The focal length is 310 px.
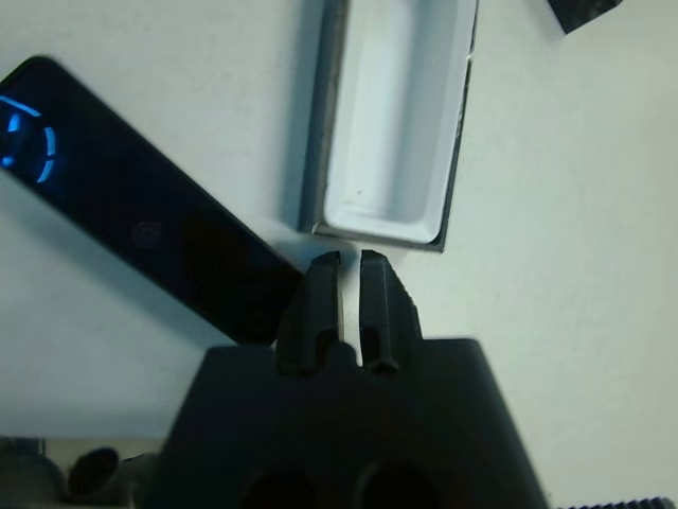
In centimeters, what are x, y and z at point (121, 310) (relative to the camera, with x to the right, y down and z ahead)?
(-6.9, 1.2, 9.4)

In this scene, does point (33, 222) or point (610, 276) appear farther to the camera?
point (610, 276)

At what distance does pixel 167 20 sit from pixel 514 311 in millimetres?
178

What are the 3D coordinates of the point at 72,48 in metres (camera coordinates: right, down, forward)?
(-0.077, -0.062, 0.083)

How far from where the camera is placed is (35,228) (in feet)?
0.277

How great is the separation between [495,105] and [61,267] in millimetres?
172

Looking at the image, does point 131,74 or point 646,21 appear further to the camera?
point 646,21

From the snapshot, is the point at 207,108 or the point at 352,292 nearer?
the point at 207,108

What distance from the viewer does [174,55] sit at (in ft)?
0.304

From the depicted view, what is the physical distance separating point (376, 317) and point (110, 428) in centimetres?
9.1

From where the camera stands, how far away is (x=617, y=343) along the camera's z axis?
19.2 cm

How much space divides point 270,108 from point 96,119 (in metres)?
0.049

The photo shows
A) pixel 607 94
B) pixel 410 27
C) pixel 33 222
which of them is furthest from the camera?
pixel 607 94

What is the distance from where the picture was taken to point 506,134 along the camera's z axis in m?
0.144

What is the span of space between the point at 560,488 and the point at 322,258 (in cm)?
20.8

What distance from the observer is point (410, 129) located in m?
0.117

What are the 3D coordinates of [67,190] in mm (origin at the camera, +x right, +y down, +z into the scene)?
(-77, -22, 84)

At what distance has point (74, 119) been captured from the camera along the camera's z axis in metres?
0.083

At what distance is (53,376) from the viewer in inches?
3.51

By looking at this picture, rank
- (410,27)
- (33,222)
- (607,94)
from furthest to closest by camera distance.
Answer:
(607,94), (410,27), (33,222)

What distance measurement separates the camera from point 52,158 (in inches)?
3.23

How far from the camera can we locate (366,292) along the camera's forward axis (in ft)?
0.288

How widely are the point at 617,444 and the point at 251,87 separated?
0.959ft
